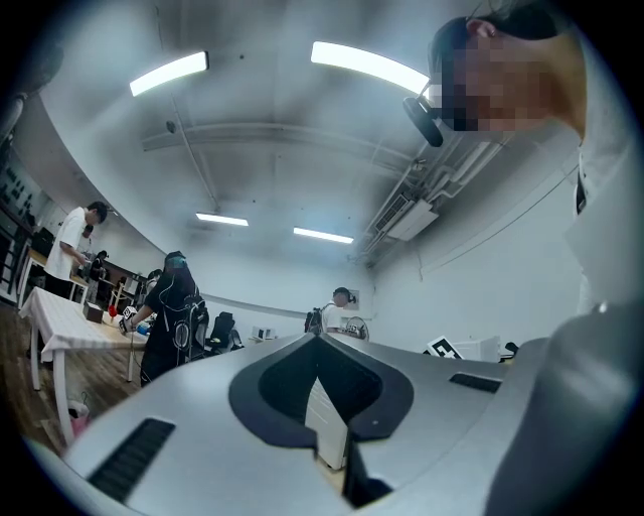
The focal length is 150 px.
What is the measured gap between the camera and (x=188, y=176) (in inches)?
94.00

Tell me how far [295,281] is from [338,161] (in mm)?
3055

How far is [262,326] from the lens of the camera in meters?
3.543

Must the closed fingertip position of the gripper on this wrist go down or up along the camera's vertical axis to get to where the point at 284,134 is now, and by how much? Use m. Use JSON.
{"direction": "up", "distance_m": 1.884}

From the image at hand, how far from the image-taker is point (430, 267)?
2.426m

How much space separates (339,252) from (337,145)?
3.039 metres

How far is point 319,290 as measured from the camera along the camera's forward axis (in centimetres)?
408.4

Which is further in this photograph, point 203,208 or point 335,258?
point 335,258

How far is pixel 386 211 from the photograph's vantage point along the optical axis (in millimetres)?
2444

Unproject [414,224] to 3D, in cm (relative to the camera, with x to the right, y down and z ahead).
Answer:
(166.2, -59.3, 239.0)

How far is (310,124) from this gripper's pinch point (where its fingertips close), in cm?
251.6

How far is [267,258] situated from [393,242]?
11.329ft

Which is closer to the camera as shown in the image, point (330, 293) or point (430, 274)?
point (430, 274)

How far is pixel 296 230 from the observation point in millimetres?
2921

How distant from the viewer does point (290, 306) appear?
3811mm

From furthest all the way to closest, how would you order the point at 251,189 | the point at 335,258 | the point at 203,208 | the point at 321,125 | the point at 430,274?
the point at 335,258 → the point at 203,208 → the point at 251,189 → the point at 430,274 → the point at 321,125

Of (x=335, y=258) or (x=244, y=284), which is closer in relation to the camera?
(x=244, y=284)

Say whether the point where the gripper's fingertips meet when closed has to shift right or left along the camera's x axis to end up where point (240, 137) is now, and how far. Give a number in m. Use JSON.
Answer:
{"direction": "left", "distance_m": 1.231}

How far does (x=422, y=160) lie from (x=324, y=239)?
9.760ft

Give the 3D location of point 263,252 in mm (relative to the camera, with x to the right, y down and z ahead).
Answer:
(-1631, -154, 4196)

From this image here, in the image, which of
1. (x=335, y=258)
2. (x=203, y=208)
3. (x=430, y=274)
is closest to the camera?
(x=430, y=274)

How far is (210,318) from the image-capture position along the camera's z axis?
3342 millimetres

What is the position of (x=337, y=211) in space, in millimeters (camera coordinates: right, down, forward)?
(382, -1009, 3173)

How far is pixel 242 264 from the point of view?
3.966m

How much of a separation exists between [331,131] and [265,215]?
2344 millimetres

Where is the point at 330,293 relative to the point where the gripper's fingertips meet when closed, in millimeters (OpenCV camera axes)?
(287, 943, 3998)

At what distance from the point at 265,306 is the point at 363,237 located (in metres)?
3.116
